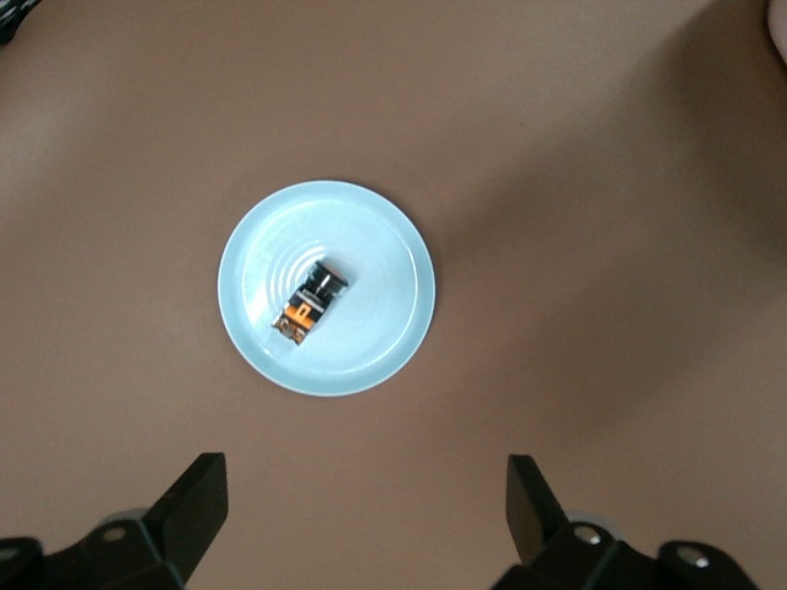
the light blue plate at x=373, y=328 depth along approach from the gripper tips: 266 mm.
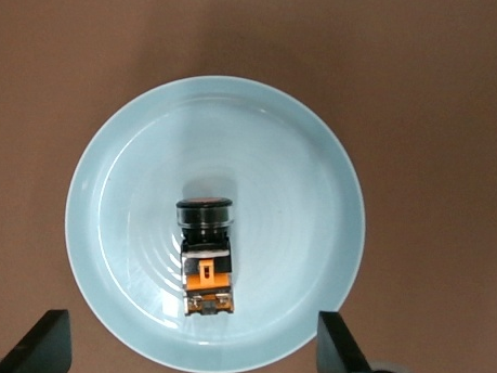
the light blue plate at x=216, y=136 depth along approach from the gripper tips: 114 mm.
